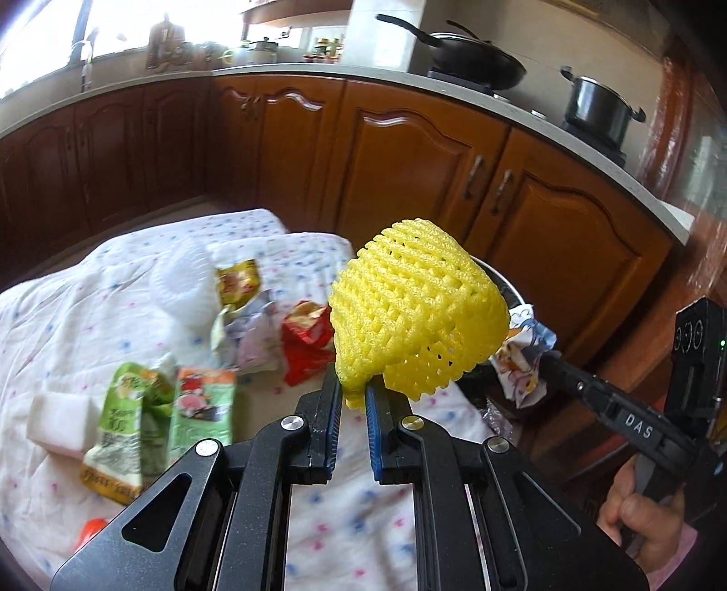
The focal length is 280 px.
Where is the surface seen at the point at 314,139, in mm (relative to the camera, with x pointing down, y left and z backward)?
(-486, 108, -756)

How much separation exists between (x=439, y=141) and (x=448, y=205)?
0.499 feet

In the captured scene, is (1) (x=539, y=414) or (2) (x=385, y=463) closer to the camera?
(2) (x=385, y=463)

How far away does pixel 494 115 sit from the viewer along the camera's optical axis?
42.8cm

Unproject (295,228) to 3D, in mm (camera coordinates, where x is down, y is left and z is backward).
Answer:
(-257, 199, -995)

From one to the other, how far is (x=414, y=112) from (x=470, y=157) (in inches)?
6.72

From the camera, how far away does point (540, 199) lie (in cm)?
45.5

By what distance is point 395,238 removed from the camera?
0.123 m

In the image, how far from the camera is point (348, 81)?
58.7cm

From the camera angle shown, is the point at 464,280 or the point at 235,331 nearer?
the point at 464,280

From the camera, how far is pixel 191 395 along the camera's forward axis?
169 mm

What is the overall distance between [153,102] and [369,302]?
144.5cm

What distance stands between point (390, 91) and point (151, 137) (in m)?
1.125

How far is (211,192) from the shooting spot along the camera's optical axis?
52.35 inches

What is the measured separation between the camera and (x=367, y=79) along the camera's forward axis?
554 mm

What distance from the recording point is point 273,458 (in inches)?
2.43
